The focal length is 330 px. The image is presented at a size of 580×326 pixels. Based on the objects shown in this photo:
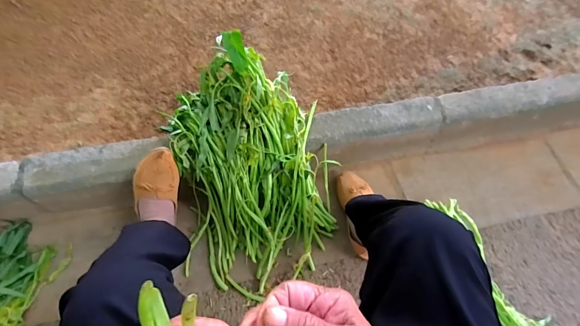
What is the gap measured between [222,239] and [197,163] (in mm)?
186

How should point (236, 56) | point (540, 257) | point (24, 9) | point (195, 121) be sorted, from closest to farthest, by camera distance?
point (236, 56) < point (195, 121) < point (540, 257) < point (24, 9)

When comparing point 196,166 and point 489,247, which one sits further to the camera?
point 489,247

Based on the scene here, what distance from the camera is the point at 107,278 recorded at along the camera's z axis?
407 millimetres

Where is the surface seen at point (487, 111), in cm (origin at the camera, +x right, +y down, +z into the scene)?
(51.5, -13.3, 86.8)

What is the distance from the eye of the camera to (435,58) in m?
1.027

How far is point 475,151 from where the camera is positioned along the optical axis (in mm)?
963

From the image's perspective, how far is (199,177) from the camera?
0.757m

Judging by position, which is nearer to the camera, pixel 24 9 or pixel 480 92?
pixel 480 92

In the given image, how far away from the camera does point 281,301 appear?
0.260 metres

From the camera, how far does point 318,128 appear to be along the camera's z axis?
80.9 centimetres

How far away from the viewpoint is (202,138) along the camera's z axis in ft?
2.393

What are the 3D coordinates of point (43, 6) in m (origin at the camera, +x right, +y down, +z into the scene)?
(-0.816, -0.520, 1.104)

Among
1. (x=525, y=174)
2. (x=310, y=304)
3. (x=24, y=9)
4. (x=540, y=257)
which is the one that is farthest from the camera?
(x=24, y=9)

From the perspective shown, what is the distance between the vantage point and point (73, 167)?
73.5 cm

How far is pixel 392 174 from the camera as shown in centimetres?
91.1

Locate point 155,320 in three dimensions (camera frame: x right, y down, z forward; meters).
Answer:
(-0.075, 0.088, 0.187)

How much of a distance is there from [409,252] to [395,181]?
0.544 meters

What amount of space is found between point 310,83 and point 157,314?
854 mm

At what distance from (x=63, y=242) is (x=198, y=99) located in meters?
0.484

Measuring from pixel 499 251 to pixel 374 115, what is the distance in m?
0.453

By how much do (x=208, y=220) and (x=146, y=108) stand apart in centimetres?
36.6

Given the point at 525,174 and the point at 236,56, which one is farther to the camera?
the point at 525,174
